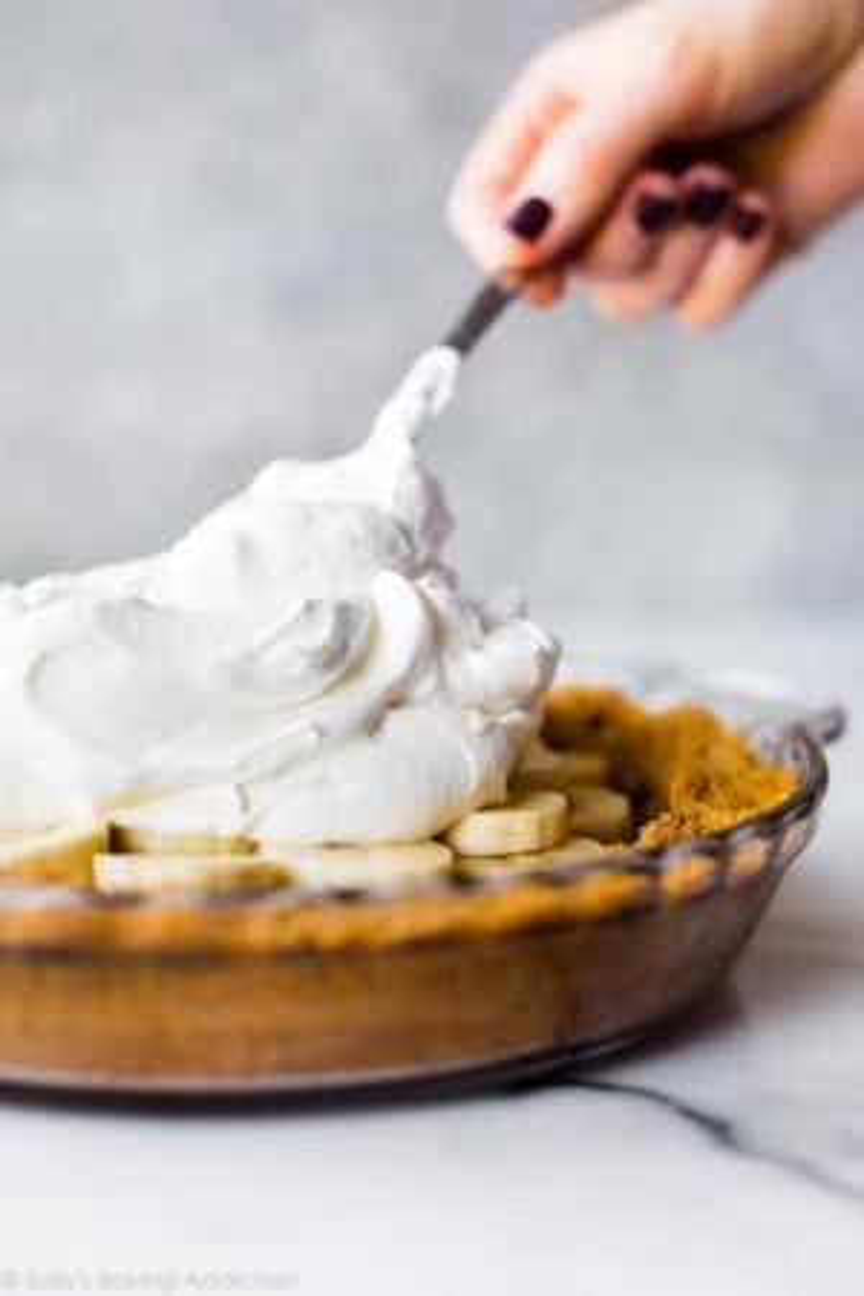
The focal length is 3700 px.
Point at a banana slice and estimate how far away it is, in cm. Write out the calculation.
Position in the image: (185, 874)
Opposite edges: (93, 874), (289, 871)
Apparent size = sqrt((289 - 93)^2 + (874 - 871)^2) = 196 px
True size: about 3.2 cm
Depth = focal length * true size / apparent size = 3700 * 3.2 / 196 = 60.4 cm
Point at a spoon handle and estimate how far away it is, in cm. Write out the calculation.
Position in the image: (479, 315)
Opposite edges: (453, 349), (505, 286)
Apparent size = sqrt((505 - 453)^2 + (349 - 286)^2) = 82 px
True size: about 1.7 cm
Depth = focal length * true size / apparent size = 3700 * 1.7 / 82 = 76.7 cm
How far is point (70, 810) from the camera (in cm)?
61.7
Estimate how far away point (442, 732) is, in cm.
63.4
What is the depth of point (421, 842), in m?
0.63
